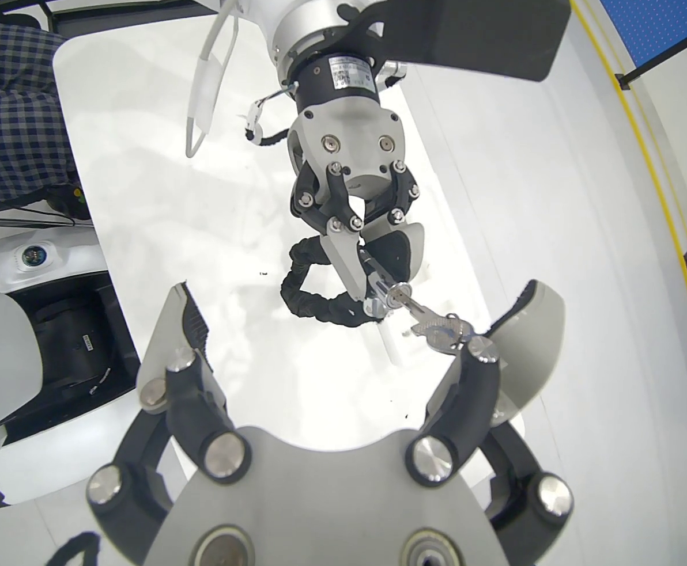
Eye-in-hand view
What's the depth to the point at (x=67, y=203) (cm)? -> It's 74.6 centimeters away.
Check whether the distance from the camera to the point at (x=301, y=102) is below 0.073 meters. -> No
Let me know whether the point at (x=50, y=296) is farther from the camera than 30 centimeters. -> Yes
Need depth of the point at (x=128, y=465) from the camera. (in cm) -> About 6.8 centimeters.
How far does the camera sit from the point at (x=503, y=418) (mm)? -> Close to 83 millimeters.
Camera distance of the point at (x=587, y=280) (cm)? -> Close to 158.2 centimeters.
